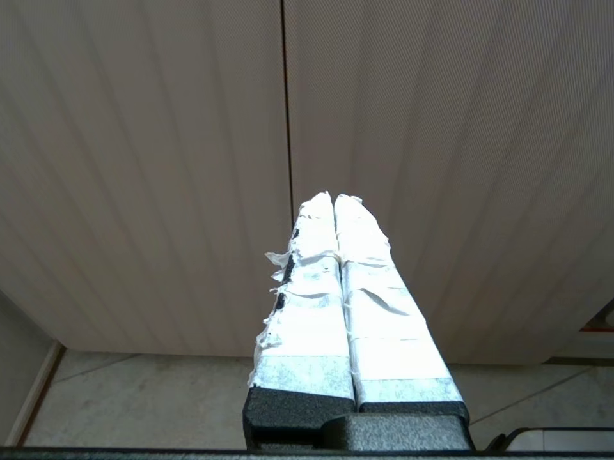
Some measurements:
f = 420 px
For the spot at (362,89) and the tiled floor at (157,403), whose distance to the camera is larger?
The tiled floor at (157,403), it's more distant.
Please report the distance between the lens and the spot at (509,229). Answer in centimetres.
Close to 44.6 cm.
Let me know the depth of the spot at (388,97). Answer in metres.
It's roughly 0.331 m from the lens.
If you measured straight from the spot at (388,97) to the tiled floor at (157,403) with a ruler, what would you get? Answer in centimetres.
~65.7 cm
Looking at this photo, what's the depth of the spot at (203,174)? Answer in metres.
Estimated at 0.400 m.
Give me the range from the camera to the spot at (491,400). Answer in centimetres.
Estimated at 72.5 cm.
